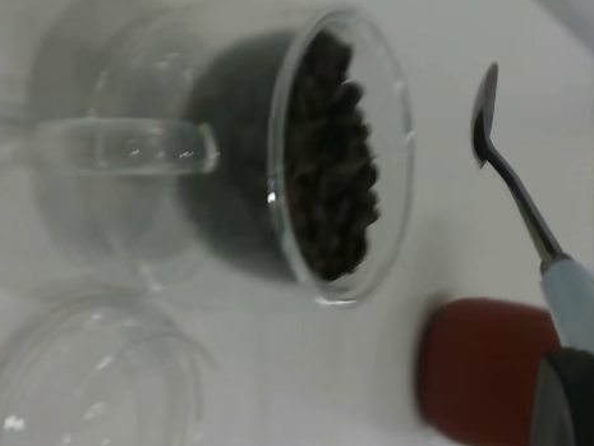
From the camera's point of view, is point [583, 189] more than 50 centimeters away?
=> yes
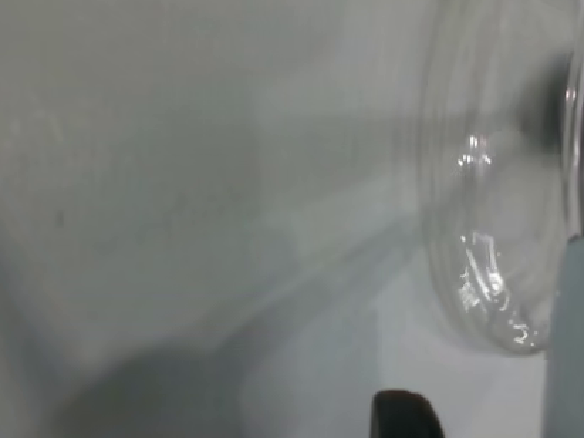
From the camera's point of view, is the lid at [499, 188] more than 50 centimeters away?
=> no
